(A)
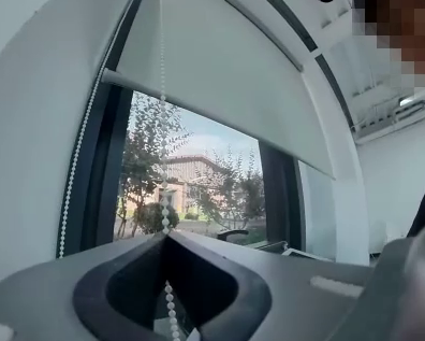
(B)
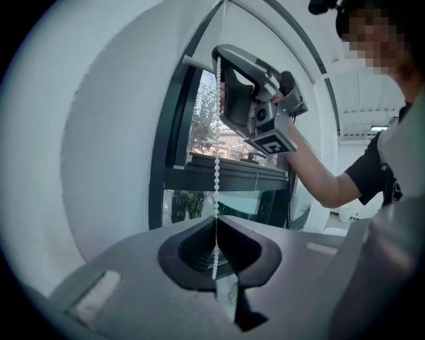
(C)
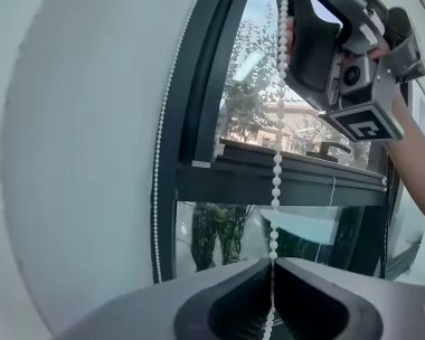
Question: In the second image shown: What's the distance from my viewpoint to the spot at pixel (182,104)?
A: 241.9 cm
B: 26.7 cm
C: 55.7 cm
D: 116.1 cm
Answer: B

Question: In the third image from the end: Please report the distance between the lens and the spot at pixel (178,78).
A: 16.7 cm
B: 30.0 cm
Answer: B

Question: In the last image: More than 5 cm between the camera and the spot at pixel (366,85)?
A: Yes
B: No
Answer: A

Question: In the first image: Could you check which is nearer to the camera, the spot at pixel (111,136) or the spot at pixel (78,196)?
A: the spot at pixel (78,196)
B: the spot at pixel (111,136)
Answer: A

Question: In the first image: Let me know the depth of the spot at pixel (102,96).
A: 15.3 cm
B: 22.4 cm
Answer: B

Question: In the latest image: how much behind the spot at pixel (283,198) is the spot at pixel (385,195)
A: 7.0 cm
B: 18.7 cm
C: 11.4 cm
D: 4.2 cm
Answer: A

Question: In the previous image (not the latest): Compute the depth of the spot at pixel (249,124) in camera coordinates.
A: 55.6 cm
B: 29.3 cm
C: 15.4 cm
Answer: C

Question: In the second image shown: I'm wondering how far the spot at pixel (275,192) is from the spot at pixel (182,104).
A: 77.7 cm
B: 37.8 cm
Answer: A

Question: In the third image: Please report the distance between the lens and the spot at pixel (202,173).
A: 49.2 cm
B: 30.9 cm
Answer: B

